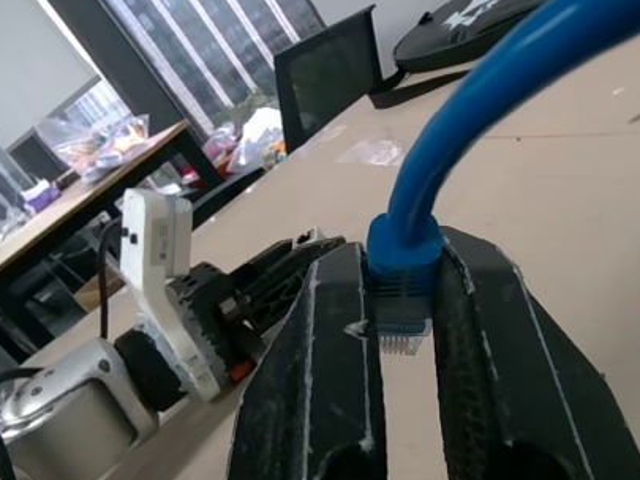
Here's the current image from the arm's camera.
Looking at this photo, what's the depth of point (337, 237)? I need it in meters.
0.379m
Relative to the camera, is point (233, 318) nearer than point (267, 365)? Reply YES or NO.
NO
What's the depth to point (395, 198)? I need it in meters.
0.079m
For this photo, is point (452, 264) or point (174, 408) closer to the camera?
point (452, 264)
